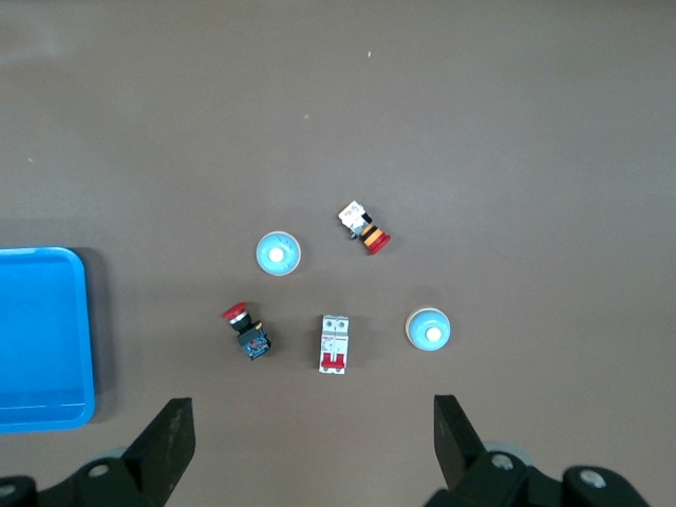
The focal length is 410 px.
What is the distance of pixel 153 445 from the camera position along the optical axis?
117mm

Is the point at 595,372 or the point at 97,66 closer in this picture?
the point at 97,66

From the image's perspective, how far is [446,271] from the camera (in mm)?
606

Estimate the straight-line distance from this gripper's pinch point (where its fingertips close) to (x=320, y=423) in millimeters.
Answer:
494

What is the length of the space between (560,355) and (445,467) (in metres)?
0.57

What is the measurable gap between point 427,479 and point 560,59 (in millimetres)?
657

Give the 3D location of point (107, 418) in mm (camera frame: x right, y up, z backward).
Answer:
(-351, -247, -610)

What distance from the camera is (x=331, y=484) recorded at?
2.046 feet

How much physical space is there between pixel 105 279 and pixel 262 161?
11.41 inches

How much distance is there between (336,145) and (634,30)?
462mm

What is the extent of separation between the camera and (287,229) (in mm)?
598

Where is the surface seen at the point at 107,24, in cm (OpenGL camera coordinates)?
(-33.1, 32.8, -57.5)

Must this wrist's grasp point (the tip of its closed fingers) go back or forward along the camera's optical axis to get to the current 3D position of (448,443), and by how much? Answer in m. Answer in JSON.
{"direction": "back", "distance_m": 0.036}

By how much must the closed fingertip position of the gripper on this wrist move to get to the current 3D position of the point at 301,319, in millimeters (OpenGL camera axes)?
(-47, -36, -443)

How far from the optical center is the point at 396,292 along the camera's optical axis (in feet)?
1.99

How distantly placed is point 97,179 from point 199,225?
16.1 centimetres

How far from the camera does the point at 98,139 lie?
58.5cm

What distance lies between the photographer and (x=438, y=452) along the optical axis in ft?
0.46

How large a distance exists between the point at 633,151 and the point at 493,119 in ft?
0.70

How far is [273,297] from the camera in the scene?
604 millimetres

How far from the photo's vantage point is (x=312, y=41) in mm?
581

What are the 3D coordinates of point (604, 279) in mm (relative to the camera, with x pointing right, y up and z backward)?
(397, -36, -609)

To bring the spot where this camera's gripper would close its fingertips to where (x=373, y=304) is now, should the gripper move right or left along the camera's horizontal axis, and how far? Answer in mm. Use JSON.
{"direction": "right", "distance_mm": 60}
